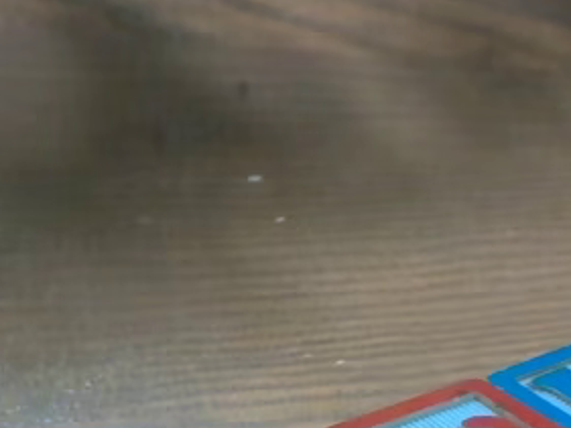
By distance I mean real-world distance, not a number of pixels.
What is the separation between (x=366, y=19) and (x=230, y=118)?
0.256ft

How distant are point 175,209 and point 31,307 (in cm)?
5.8

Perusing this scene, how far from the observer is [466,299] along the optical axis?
0.27 meters

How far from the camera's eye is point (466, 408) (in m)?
0.10

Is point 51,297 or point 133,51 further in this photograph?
point 133,51

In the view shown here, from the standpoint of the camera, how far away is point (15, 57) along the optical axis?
0.23 m

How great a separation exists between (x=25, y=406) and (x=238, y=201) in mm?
100

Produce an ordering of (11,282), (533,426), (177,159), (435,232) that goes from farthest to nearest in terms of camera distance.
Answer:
(435,232), (177,159), (11,282), (533,426)

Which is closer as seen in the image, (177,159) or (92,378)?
(92,378)

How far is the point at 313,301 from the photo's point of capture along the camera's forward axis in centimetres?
24.7

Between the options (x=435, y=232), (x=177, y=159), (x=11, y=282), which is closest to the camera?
(x=11, y=282)

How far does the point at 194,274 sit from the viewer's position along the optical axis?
23.3 centimetres

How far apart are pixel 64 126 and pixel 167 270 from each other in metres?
0.06

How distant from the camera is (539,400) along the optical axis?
0.322ft

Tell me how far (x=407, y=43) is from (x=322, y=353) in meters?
0.14

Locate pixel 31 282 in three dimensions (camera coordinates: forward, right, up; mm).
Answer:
(214, -82, -23)

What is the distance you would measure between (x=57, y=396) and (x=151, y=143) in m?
0.09

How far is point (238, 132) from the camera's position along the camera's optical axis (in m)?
0.25

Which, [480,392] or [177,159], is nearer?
[480,392]

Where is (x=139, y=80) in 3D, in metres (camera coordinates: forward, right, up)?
(0.242, -0.052, 0.048)

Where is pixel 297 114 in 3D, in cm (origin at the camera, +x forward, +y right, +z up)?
(26.1, 0.5, 3.8)

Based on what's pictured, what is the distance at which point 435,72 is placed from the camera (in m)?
0.29

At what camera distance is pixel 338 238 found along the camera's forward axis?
0.26 metres
